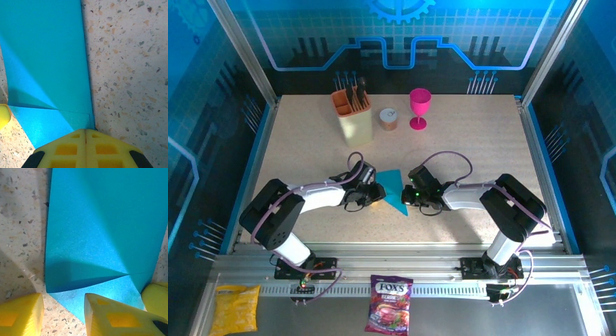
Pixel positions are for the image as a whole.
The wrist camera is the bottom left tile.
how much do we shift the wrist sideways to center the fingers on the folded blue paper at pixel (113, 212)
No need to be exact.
3 cm to the right
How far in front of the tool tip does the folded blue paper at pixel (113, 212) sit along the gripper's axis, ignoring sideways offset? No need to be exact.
3 cm
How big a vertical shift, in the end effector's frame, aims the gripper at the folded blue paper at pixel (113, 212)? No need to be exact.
4 cm up
